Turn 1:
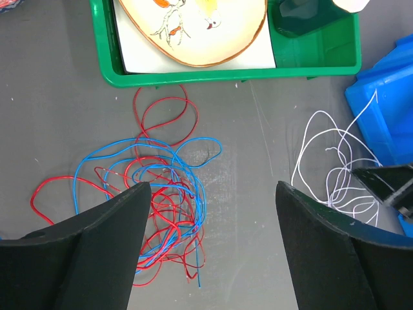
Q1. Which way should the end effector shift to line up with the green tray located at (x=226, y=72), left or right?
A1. Right

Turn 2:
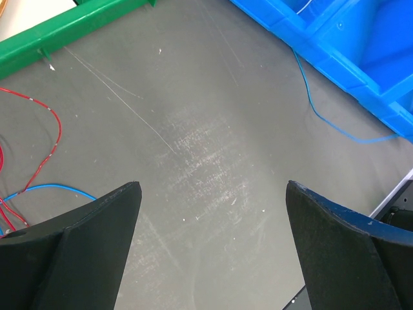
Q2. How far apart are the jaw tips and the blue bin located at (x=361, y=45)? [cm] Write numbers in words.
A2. Forty-three centimetres

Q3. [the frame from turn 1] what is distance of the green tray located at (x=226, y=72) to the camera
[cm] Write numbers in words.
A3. Twenty-nine centimetres

